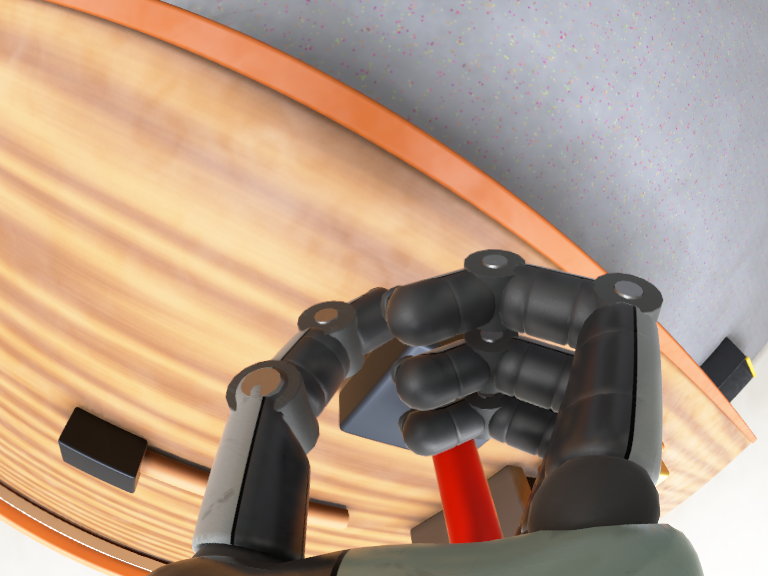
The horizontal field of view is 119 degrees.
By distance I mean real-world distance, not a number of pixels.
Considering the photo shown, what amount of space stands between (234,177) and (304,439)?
6.06 inches

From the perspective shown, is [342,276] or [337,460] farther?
[337,460]

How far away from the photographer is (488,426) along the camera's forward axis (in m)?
0.109

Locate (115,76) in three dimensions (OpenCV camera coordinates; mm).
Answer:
(-152, -119, 145)

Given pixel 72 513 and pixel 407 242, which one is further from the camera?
pixel 72 513

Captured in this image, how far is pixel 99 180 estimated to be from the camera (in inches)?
6.91

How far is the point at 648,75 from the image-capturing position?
88.4cm

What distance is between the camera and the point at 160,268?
0.696 feet

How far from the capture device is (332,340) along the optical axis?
0.354 ft

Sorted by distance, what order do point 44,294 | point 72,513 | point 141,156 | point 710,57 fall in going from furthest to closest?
point 710,57, point 72,513, point 44,294, point 141,156

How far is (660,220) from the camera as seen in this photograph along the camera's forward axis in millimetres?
1187

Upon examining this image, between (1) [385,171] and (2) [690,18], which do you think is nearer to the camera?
(1) [385,171]

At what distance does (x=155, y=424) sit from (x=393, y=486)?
0.263m

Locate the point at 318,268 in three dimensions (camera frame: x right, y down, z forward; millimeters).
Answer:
(-40, -12, 224)

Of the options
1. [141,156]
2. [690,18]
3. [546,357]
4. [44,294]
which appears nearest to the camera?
[546,357]

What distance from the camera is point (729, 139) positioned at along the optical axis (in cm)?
99.8

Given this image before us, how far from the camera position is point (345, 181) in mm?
197

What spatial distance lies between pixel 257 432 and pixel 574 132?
4.055ft

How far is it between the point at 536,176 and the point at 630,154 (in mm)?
399

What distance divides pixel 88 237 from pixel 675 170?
1.655 meters

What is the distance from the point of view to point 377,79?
2.916 ft

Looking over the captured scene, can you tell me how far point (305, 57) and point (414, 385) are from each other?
100.5cm

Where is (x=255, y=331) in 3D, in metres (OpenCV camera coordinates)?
(-0.089, 0.030, 0.245)
